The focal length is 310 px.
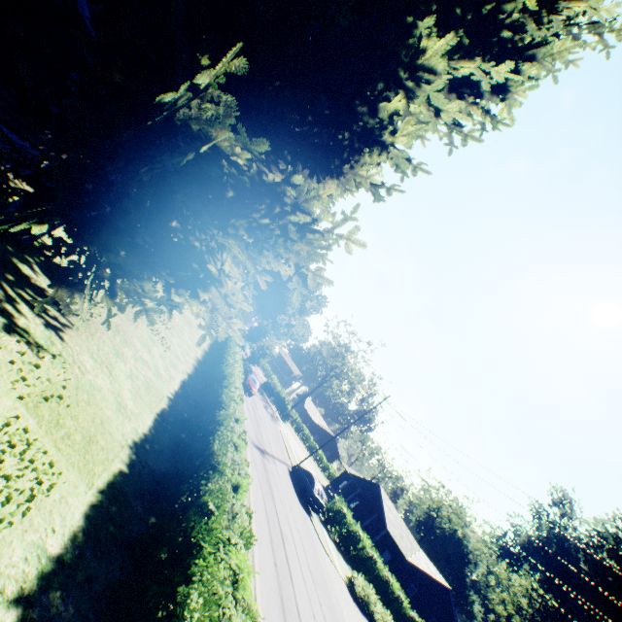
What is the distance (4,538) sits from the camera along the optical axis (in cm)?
375

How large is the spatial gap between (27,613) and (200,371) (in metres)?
15.2

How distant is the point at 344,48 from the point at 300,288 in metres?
6.21

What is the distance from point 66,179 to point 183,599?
23.3 ft

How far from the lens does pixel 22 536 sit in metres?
3.96

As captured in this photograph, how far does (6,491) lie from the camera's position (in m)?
4.10

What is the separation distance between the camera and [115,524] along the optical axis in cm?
548

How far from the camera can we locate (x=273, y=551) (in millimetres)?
11852

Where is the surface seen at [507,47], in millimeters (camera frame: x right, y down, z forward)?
(6798, -9114, 10742)

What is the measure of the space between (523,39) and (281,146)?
902cm

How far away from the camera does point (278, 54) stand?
7.52 meters

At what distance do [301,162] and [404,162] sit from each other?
11.1 ft

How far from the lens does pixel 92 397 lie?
23.3 ft

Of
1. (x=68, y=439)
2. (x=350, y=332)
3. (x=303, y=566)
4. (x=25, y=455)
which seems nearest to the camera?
(x=25, y=455)

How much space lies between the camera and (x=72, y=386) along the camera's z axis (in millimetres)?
6648

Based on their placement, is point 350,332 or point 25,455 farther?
point 350,332

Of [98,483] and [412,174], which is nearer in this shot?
[98,483]

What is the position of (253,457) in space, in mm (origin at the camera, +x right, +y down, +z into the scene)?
(-3312, 8377, 17812)

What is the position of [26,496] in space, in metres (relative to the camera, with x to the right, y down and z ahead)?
(-3.95, 2.57, 4.32)

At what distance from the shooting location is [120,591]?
438 cm

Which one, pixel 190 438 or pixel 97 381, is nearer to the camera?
pixel 97 381

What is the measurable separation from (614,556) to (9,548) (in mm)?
56548

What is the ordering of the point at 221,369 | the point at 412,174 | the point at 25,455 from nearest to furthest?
1. the point at 25,455
2. the point at 412,174
3. the point at 221,369
